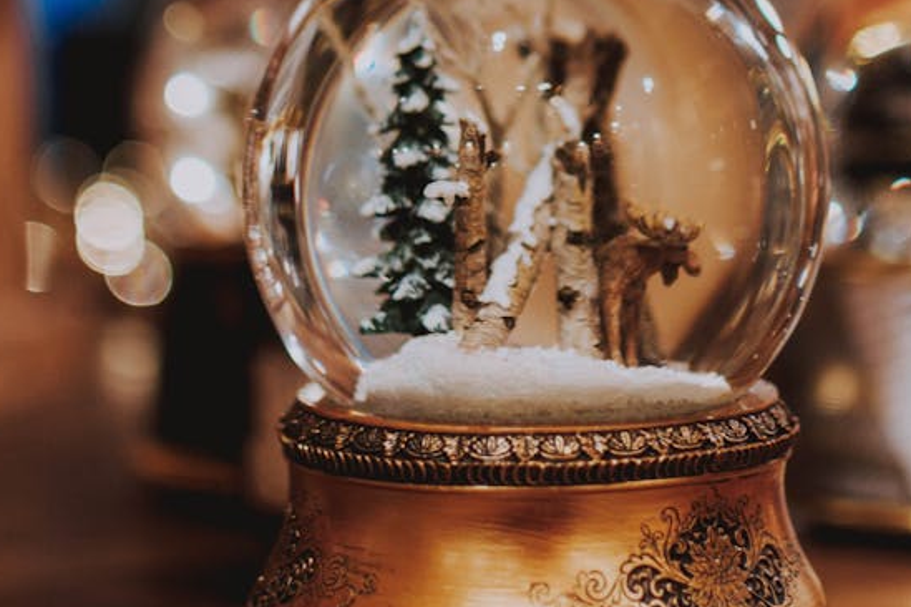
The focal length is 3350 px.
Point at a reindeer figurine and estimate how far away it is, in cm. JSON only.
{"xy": [638, 272], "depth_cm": 55.3}
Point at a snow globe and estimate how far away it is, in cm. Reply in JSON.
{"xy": [536, 392], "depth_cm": 53.9}
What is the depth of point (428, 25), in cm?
56.4
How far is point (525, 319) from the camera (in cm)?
54.5
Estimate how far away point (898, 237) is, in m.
0.762
